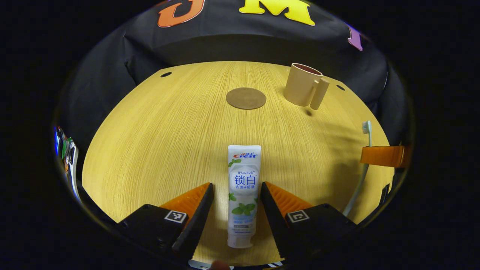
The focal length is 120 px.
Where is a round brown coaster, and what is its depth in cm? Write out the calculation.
Location: (246, 98)
Edges: (225, 98), (266, 98)
Size in the image = 266 - 225 = 41 px
Real size ≈ 8.9 cm
Depth = focal length · real size / size in the image = 120 · 8.9 / 41 = 26.0 cm
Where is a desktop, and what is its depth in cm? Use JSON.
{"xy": [168, 131], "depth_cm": 18.3}
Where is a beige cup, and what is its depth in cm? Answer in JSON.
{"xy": [304, 89], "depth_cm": 20.4}
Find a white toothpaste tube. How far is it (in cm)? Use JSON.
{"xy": [242, 191], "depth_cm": 11.3}
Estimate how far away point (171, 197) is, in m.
0.117
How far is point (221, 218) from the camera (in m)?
0.108
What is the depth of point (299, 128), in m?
0.199
